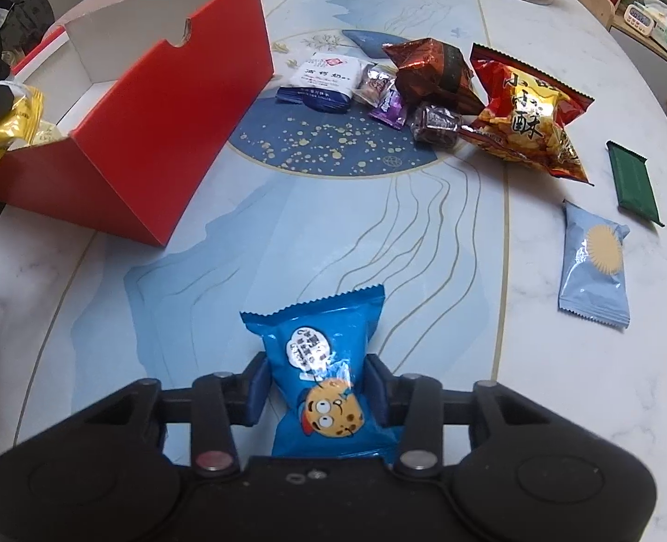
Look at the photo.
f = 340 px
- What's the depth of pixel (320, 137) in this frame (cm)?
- The depth is 24.9 cm.
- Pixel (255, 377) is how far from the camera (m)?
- Close to 0.112 m.
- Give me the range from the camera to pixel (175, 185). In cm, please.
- I'd say 20.7 cm.
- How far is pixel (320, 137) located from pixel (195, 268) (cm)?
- 13.2 cm or so.
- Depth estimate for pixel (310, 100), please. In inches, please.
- Around 10.4 in.
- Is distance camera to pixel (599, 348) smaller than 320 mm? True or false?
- true
